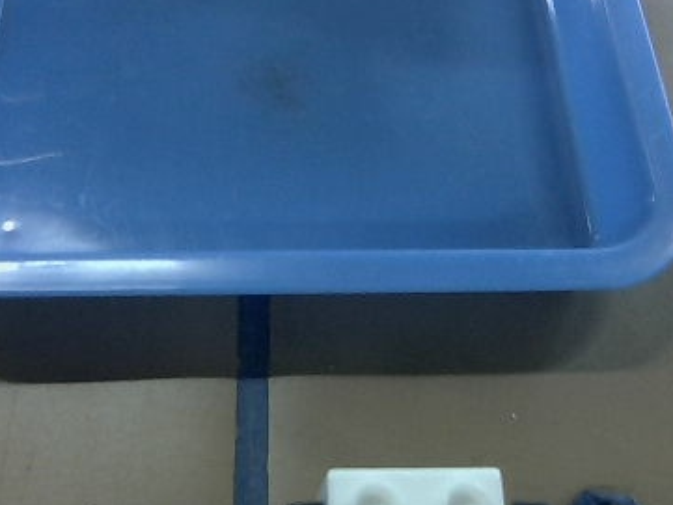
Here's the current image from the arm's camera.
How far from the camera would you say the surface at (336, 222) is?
Looks like 303 mm.

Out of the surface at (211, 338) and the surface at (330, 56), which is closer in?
The surface at (211, 338) is closer to the camera.

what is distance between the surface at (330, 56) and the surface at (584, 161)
~106 mm

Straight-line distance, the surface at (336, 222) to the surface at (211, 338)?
It comes to 60 mm.

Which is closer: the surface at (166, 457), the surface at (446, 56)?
That would be the surface at (166, 457).

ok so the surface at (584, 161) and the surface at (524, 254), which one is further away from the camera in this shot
Farther: the surface at (584, 161)

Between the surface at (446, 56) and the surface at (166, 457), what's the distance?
I get 187 mm.

